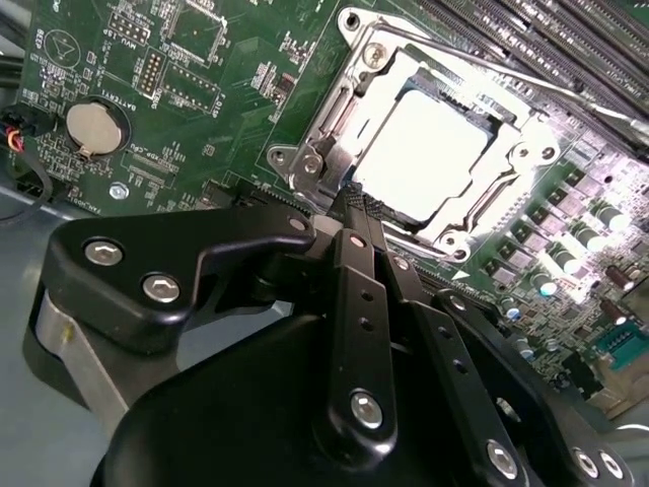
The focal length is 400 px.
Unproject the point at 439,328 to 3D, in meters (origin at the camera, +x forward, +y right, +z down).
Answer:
(0.094, 0.027, 0.020)

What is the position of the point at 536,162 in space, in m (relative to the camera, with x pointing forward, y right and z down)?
(0.162, 0.087, -0.032)

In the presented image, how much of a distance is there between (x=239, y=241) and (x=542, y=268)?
0.158m

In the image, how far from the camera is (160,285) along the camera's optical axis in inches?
2.83

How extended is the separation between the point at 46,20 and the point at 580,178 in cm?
20.8

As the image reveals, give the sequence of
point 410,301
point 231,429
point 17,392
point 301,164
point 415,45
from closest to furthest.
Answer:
point 231,429 → point 410,301 → point 415,45 → point 301,164 → point 17,392

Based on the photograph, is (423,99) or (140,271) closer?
(140,271)

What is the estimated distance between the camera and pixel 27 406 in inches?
9.78

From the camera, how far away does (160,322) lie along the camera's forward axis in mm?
67

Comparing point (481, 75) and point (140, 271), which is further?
point (481, 75)

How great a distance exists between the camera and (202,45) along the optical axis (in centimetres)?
14.1

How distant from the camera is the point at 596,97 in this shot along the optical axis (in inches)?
5.84

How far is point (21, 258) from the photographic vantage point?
0.143 meters

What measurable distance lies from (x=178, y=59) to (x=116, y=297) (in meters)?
0.109

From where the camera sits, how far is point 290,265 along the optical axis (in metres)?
0.107

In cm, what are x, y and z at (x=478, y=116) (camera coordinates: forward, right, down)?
(15.1, 5.9, -4.7)

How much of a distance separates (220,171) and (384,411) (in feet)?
0.416

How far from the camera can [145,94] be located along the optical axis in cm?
15.0

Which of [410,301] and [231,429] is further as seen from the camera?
[410,301]

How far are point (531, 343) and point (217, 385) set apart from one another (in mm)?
205

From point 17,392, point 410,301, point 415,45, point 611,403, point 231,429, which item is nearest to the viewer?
point 231,429

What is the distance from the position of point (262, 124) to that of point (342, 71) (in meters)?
0.036

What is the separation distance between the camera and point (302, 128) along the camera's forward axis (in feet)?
0.515
